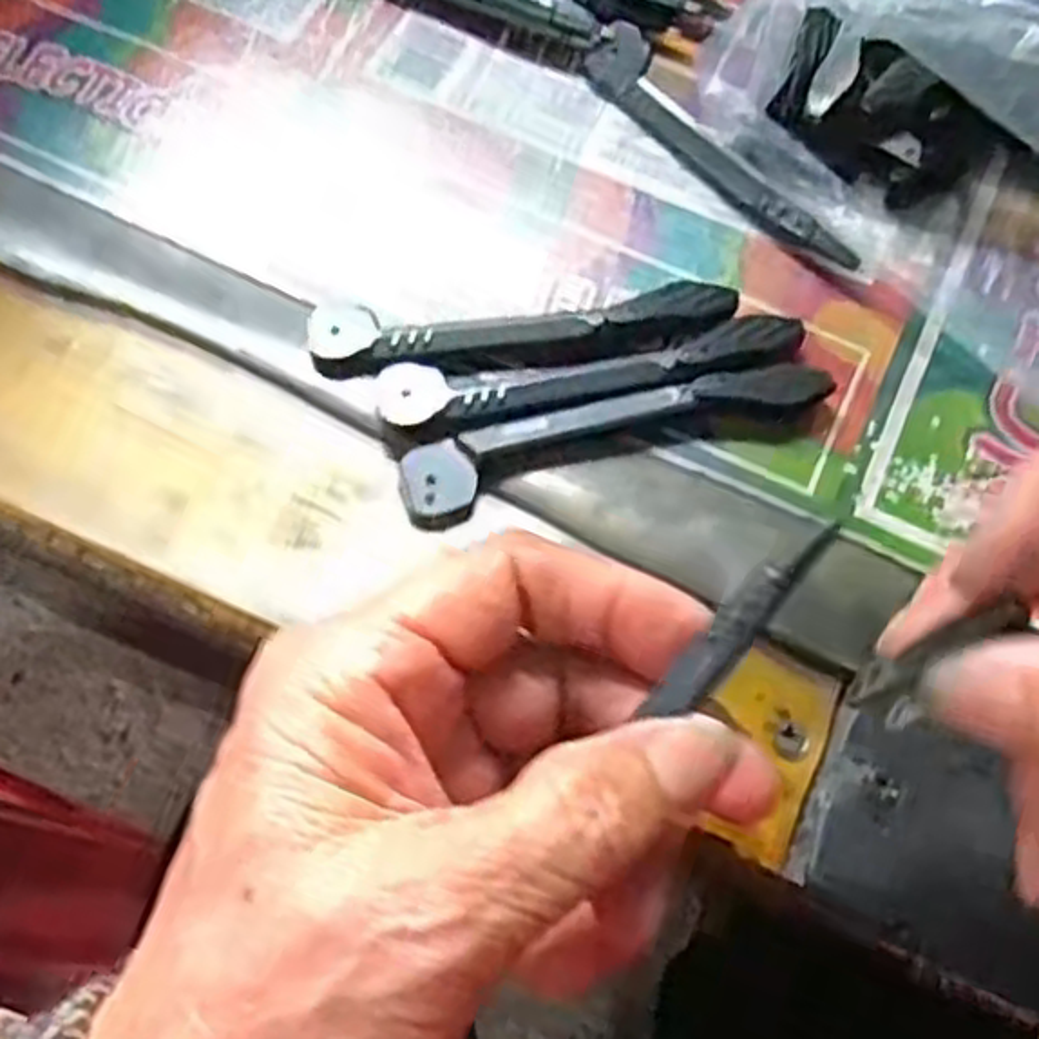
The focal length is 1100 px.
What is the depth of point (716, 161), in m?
0.297
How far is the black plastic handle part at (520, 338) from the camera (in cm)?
27.5
